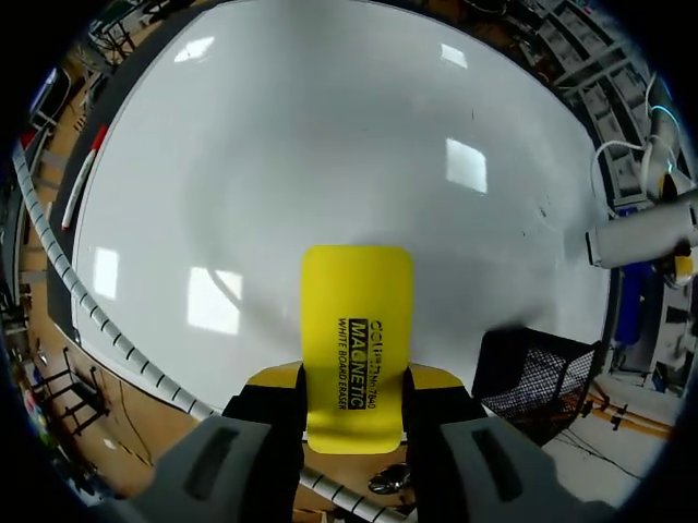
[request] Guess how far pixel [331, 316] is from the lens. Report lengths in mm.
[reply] 88
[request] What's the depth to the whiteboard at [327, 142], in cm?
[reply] 16.5
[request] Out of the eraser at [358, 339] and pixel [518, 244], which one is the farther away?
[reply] pixel [518, 244]
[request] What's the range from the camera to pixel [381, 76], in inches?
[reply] 6.8
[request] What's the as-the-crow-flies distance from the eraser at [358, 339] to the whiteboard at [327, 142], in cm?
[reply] 15.2
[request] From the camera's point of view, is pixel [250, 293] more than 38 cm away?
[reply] no
